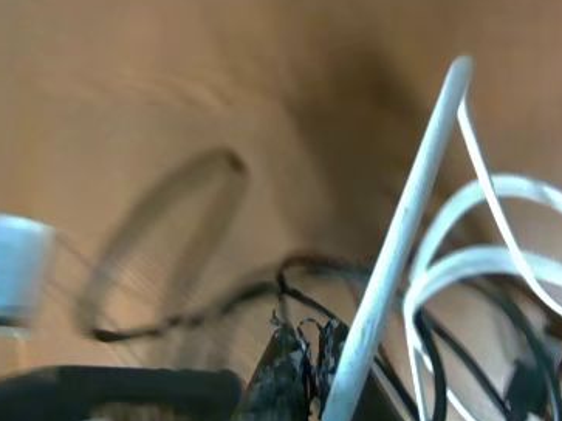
Q: Give an estimate of the distance between pixel (113, 308) and pixel (106, 316). In inches, please.
A: 0.9
Q: depth of pixel (469, 308)
In inches, please.
A: 9.2
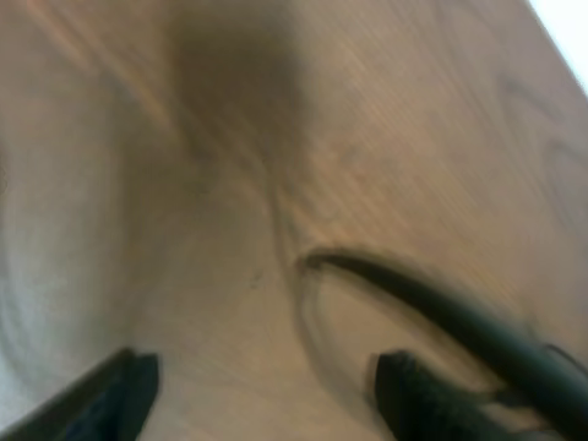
Q: Give an estimate of the distance between pixel (580, 147) and pixel (119, 58). In inches, please.
A: 19.2
Q: depth of pixel (214, 287)
In inches, please.
A: 9.4
